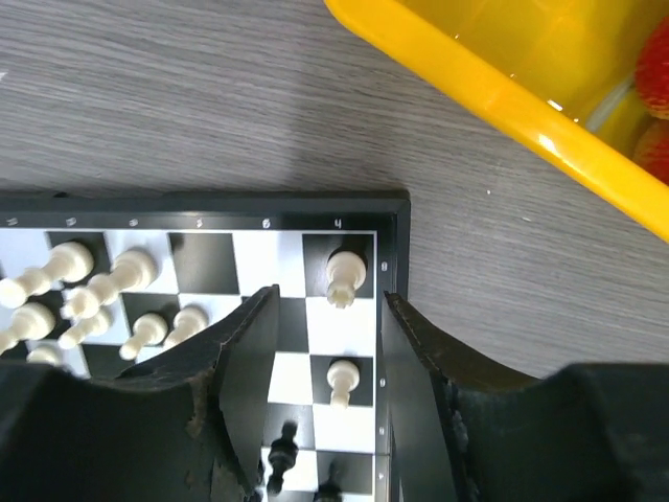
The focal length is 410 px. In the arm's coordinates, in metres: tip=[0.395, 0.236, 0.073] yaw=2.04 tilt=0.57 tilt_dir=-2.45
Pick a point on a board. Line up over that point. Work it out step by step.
Board: pixel (220, 248)
Spot straight below the gripper: (332, 289)
Offset right in the picture ≈ -0.055 m
Offset up in the picture ≈ 0.006 m
Picture right, in the arm's axes = (cos(yaw), sin(yaw)) = (cos(2.04), sin(2.04)) = (-0.452, 0.892)
Picture up, in the arm's axes = (-sin(yaw), cos(yaw)) = (-0.892, -0.452)
Move = offset right · picture right + offset up · picture up = -0.055 · (-0.452, 0.892) + 0.006 · (-0.892, -0.452) = (0.020, -0.052) m
New position = tip + move = (0.395, 0.236) + (0.020, -0.052) = (0.415, 0.184) m
Distance to move = √(0.020² + (-0.052)²) = 0.056 m
Lined up already (within 0.02 m)? 0.056 ≥ 0.02, so no
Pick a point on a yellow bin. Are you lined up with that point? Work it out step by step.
Yellow bin: pixel (541, 68)
Spot straight below the gripper: (332, 289)
Offset right in the picture ≈ 0.076 m
Offset up in the picture ≈ 0.082 m
Picture right, in the arm's axes = (cos(yaw), sin(yaw)) = (cos(2.04), sin(2.04)) = (-0.452, 0.892)
Picture up, in the arm's axes = (-sin(yaw), cos(yaw)) = (-0.892, -0.452)
Move = offset right · picture right + offset up · picture up = 0.076 · (-0.452, 0.892) + 0.082 · (-0.892, -0.452) = (-0.107, 0.031) m
New position = tip + move = (0.395, 0.236) + (-0.107, 0.031) = (0.288, 0.267) m
Distance to move = √((-0.107)² + 0.031²) = 0.111 m
Lined up (within 0.02 m)? 0.111 ≥ 0.02, so no
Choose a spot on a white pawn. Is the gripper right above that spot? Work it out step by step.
White pawn: pixel (150, 328)
Spot straight below the gripper: (332, 289)
Offset right in the picture ≈ -0.092 m
Offset up in the picture ≈ -0.036 m
Picture right, in the arm's axes = (cos(yaw), sin(yaw)) = (cos(2.04), sin(2.04)) = (-0.452, 0.892)
Picture up, in the arm's axes = (-sin(yaw), cos(yaw)) = (-0.892, -0.452)
Move = offset right · picture right + offset up · picture up = -0.092 · (-0.452, 0.892) + (-0.036) · (-0.892, -0.452) = (0.074, -0.066) m
New position = tip + move = (0.395, 0.236) + (0.074, -0.066) = (0.469, 0.170) m
Distance to move = √(0.074² + (-0.066)²) = 0.099 m
Lined up (within 0.02 m)? 0.099 ≥ 0.02, so no
